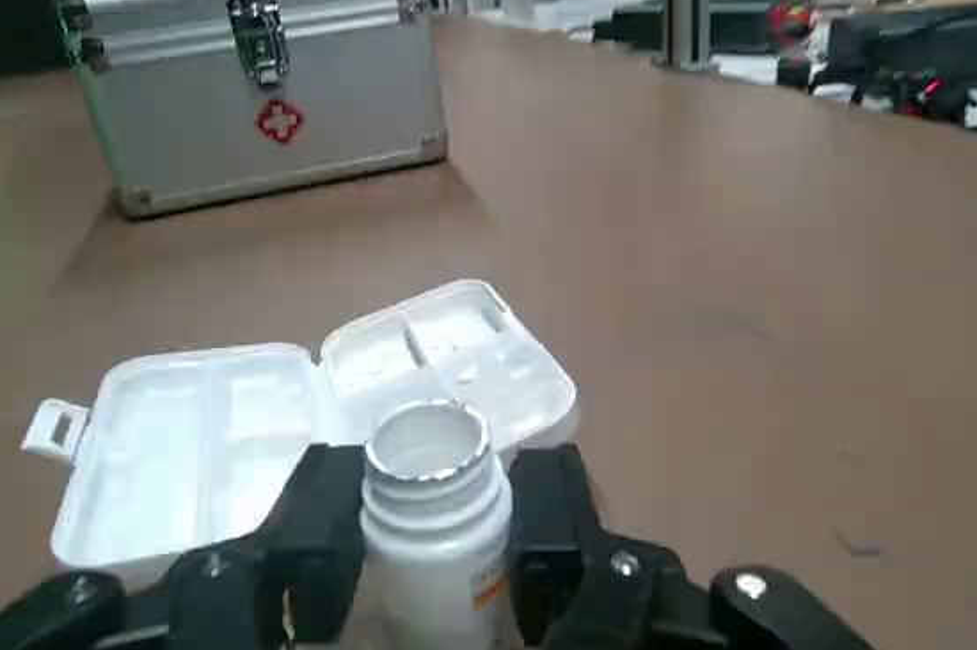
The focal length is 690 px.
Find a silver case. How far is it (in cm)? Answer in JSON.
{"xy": [249, 71], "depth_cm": 48.0}
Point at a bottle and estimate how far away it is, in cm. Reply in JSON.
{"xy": [432, 489], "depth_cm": 11.8}
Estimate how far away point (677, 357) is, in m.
0.27
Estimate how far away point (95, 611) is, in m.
0.09
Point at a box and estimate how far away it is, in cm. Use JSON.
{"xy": [233, 444], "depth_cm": 23.1}
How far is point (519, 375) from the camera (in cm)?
23.0
